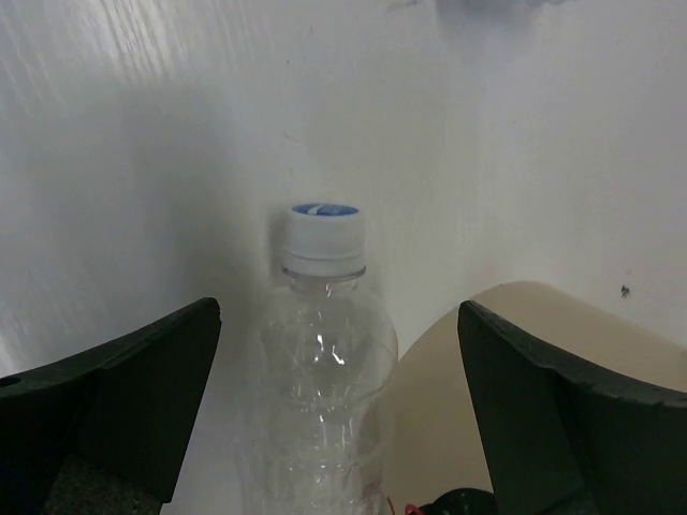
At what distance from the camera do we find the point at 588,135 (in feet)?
0.814

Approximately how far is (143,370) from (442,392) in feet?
0.523

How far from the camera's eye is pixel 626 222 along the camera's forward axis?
28.9cm

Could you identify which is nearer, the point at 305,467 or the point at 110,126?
the point at 110,126

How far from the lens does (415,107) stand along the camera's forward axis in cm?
19.4

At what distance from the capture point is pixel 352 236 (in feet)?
0.650

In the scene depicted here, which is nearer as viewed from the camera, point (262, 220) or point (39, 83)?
point (39, 83)

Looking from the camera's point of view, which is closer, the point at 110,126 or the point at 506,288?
the point at 110,126

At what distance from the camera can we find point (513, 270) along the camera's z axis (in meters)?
0.254

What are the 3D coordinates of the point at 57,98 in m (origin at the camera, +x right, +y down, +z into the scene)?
(-0.098, -0.052, 0.138)

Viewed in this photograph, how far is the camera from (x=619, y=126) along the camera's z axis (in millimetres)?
258

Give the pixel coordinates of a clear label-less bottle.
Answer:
(327,354)

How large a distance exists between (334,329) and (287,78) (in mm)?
118

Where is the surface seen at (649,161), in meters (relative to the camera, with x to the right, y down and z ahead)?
(0.200, -0.063, 0.281)

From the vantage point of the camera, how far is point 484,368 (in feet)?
0.387

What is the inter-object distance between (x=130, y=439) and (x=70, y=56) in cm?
12.2

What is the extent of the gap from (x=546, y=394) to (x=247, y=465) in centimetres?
18.0

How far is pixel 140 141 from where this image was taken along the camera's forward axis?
0.151 metres
